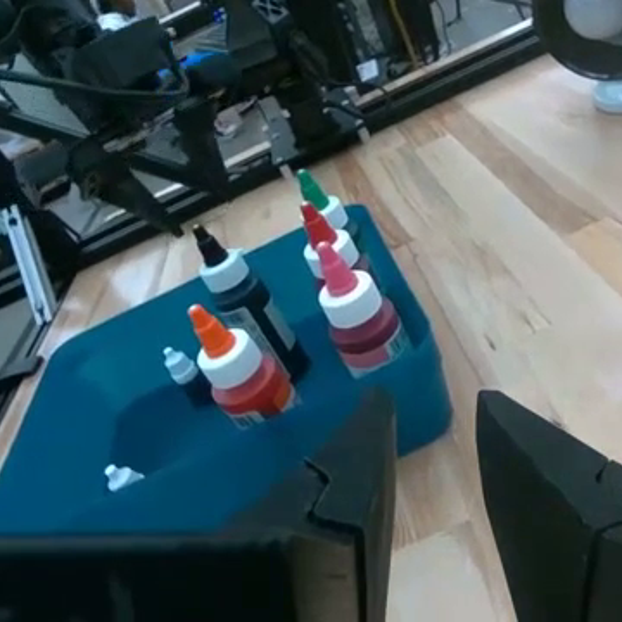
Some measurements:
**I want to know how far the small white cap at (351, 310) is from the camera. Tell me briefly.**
Somewhere near 252 millimetres.

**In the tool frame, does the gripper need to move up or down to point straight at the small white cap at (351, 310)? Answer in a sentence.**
Move the gripper down.

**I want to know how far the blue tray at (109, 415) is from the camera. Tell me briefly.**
Somewhere near 413 millimetres.

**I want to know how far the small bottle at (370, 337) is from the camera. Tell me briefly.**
Somewhere near 258 millimetres.

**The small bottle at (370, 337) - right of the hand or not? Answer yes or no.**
No

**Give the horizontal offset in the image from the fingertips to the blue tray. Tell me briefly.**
Approximately 212 millimetres left.

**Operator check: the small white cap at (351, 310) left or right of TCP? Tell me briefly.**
left

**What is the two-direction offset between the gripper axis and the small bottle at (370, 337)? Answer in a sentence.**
Move the gripper 16 millimetres left and 44 millimetres down.

